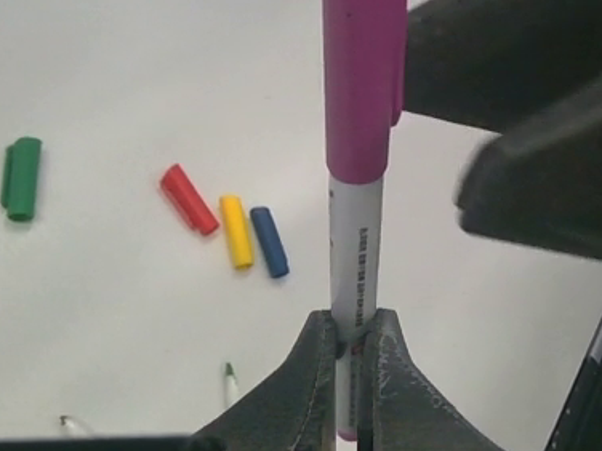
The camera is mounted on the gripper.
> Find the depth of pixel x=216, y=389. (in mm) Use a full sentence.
Pixel x=216, y=389 lies at roughly 315 mm from the camera.
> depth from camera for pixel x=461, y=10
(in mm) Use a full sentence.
Pixel x=461, y=10 has a depth from the camera of 104 mm.
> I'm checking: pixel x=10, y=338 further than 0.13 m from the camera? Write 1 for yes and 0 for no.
1
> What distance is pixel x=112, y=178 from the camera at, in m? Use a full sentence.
Pixel x=112, y=178 is at a depth of 0.341 m.
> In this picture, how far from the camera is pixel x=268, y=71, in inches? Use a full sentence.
From the viewpoint of this photo, pixel x=268, y=71 is 17.0 in away.
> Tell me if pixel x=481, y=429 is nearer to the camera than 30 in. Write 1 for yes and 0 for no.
1
